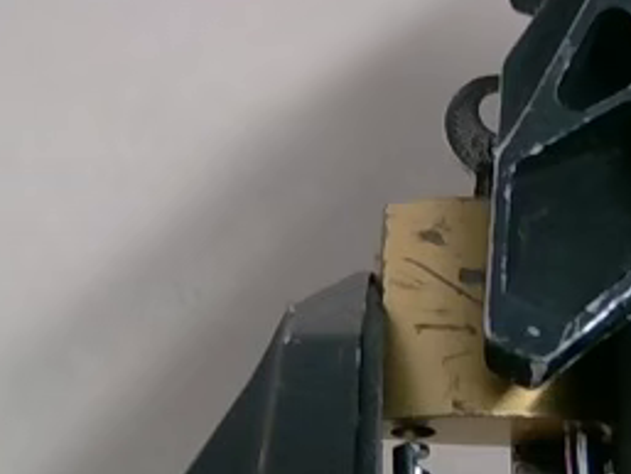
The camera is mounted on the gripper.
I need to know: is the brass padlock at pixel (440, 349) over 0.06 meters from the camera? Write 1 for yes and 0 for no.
1

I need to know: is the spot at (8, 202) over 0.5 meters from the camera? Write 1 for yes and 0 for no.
0

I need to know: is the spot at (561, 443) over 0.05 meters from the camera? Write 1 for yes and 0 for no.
1

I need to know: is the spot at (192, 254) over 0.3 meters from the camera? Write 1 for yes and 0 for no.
0

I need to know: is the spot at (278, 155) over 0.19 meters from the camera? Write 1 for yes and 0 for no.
1

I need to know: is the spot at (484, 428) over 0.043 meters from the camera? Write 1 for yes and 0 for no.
1

